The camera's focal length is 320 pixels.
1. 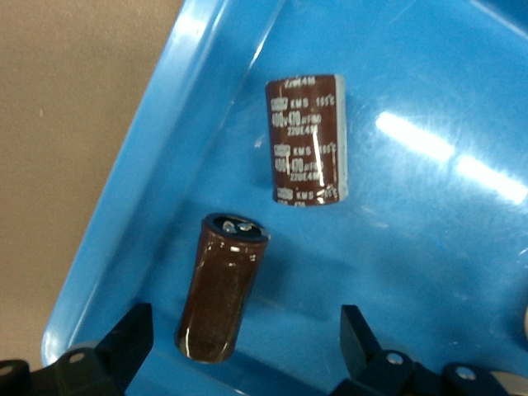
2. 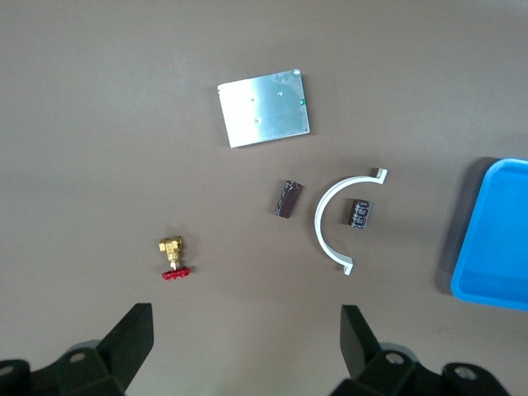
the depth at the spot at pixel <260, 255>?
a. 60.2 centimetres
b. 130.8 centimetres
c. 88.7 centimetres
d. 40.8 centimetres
a. 60.2 centimetres
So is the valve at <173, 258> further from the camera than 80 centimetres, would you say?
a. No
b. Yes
a. No
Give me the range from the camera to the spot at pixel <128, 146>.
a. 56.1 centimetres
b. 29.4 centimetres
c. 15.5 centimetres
a. 56.1 centimetres
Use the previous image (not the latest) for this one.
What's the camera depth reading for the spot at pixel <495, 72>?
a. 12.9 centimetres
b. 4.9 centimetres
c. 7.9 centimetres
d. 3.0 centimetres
a. 12.9 centimetres
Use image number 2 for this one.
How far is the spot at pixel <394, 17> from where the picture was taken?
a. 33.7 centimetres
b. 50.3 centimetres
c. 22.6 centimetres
b. 50.3 centimetres
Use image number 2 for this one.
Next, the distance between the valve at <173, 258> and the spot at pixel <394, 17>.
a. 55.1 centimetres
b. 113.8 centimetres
a. 55.1 centimetres
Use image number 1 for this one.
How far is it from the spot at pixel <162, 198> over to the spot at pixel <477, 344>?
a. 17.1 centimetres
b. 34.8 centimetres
a. 17.1 centimetres
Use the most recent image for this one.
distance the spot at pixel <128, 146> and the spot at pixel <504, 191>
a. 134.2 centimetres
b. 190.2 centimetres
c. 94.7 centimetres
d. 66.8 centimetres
d. 66.8 centimetres
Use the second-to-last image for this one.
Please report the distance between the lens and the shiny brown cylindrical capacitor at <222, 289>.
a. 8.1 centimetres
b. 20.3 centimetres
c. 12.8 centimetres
c. 12.8 centimetres
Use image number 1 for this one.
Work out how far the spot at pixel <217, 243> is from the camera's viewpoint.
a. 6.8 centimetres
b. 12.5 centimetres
b. 12.5 centimetres
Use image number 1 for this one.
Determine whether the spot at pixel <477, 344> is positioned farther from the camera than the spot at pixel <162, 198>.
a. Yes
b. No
a. Yes
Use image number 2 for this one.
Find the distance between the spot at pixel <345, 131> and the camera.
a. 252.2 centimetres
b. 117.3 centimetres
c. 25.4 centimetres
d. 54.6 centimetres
d. 54.6 centimetres
